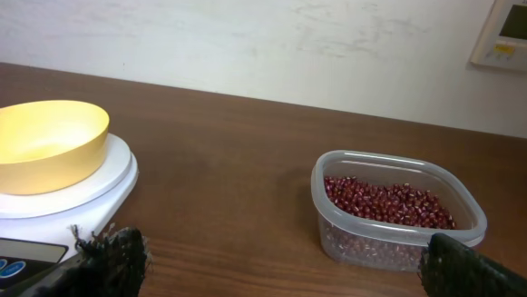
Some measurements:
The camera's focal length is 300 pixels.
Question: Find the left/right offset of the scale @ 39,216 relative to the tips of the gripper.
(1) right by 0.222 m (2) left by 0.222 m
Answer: (2) left by 0.222 m

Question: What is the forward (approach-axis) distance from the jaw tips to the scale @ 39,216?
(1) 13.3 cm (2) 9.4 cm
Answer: (1) 13.3 cm

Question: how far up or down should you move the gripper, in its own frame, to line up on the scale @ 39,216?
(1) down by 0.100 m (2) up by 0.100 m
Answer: (1) down by 0.100 m

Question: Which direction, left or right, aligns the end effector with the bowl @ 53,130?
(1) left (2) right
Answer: (1) left

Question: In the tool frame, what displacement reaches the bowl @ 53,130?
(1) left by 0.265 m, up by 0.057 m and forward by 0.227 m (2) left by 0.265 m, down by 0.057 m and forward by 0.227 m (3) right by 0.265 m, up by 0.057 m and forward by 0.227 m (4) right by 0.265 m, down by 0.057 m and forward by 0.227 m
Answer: (2) left by 0.265 m, down by 0.057 m and forward by 0.227 m

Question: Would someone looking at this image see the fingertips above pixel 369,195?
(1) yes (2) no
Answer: (2) no

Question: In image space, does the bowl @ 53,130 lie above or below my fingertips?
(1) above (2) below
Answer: (1) above

